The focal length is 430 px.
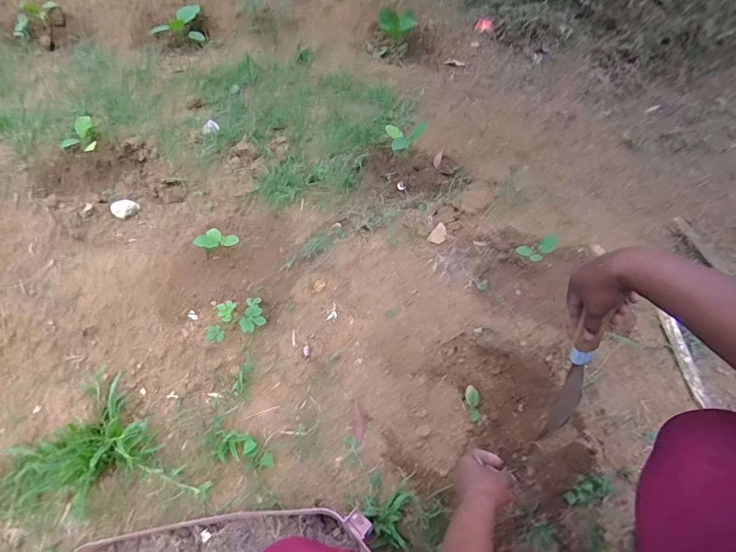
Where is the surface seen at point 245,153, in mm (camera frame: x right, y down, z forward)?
(-367, -367, 1290)

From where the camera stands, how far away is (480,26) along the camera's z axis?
212.5cm

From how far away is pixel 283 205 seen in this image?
1.137 m

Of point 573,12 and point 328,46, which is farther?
point 573,12

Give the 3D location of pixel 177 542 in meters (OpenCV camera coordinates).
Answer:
(-0.272, 0.380, 0.615)

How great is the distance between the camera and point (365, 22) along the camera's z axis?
1985 mm

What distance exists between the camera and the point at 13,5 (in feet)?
6.150

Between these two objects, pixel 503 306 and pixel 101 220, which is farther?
pixel 101 220

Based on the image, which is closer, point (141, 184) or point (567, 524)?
point (567, 524)

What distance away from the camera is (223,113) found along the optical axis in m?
1.450

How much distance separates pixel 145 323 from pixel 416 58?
1.572 m

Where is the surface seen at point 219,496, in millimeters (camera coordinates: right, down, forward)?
(-243, 360, 703)

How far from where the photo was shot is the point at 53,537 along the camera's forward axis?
0.685 metres

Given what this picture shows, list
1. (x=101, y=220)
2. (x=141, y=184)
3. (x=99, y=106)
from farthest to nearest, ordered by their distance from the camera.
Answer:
(x=99, y=106)
(x=141, y=184)
(x=101, y=220)

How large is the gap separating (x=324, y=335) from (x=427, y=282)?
24.4cm

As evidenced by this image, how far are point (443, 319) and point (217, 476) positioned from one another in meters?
0.488

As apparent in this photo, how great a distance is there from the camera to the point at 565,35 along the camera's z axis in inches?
78.58

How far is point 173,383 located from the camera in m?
0.791

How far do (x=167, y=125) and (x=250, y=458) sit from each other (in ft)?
3.725

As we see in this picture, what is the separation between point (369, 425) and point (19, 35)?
2.197m

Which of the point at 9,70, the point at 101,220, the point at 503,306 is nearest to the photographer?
the point at 503,306

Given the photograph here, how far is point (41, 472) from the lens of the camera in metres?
0.676

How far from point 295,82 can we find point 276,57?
31.4 cm
